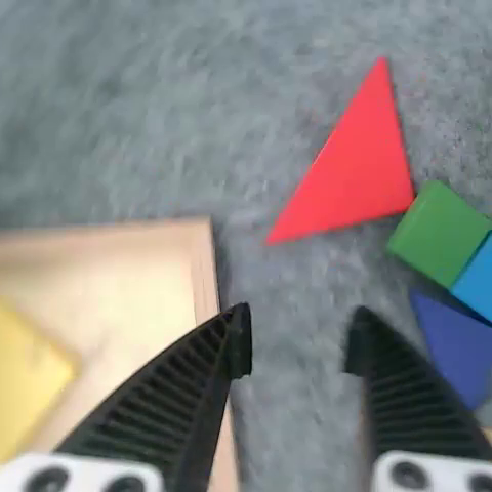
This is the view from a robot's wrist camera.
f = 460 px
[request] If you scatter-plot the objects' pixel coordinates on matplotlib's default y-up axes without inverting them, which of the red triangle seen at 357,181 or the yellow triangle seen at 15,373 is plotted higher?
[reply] The yellow triangle
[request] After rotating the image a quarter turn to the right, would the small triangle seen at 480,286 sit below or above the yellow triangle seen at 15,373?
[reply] Below
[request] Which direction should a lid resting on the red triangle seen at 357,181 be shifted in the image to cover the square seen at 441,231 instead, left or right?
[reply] Right
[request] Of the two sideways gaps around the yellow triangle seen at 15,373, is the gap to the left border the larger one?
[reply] No
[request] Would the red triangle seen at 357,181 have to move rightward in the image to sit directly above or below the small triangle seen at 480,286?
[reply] Yes
